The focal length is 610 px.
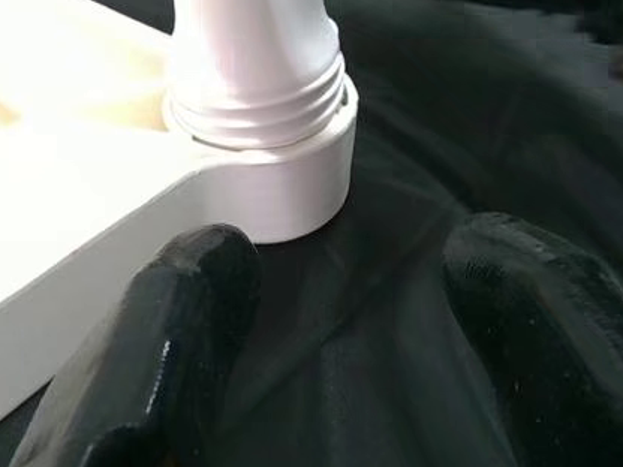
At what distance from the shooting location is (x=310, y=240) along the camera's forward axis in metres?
0.182

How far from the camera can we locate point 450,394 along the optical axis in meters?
0.148

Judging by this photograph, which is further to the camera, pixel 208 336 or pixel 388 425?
pixel 388 425

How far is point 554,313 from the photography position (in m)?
0.069

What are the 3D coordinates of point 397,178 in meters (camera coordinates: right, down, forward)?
(0.029, -0.018, 0.203)

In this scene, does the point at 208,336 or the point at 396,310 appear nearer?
the point at 208,336

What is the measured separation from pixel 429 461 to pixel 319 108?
0.286 feet

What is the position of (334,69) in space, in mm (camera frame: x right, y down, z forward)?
(6, -42, 153)

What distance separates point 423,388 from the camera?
5.86 inches

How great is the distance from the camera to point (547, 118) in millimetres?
223

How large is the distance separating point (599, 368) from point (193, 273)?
4.7 centimetres

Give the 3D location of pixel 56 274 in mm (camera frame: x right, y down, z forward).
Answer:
(-52, 8, 122)

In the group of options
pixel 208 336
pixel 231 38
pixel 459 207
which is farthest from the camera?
pixel 459 207

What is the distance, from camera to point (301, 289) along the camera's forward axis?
0.169 m

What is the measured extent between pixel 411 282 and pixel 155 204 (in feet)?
0.242

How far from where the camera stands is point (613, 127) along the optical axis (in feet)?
0.727

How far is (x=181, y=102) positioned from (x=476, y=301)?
0.095 m

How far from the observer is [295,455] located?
0.138m

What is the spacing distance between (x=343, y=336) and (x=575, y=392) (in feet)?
0.320

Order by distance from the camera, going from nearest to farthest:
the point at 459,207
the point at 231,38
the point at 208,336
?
the point at 208,336 → the point at 231,38 → the point at 459,207

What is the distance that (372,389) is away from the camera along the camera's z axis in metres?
0.149
